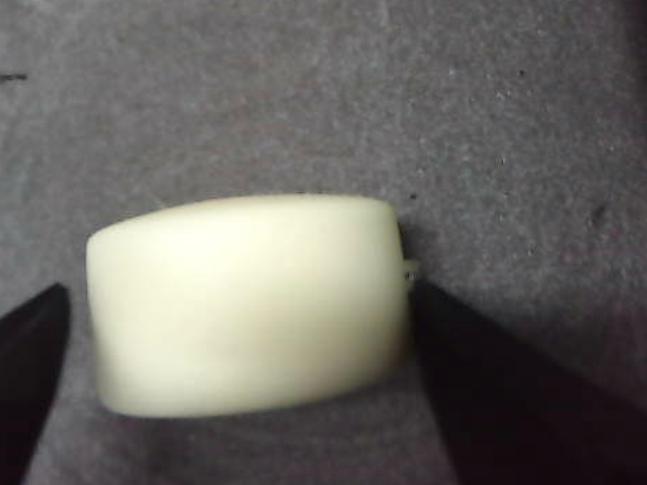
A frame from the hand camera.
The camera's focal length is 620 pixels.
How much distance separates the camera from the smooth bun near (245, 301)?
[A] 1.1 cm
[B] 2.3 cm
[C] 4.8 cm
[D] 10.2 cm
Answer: [D] 10.2 cm
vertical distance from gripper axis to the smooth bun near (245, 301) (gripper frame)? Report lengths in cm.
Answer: up 1.3 cm
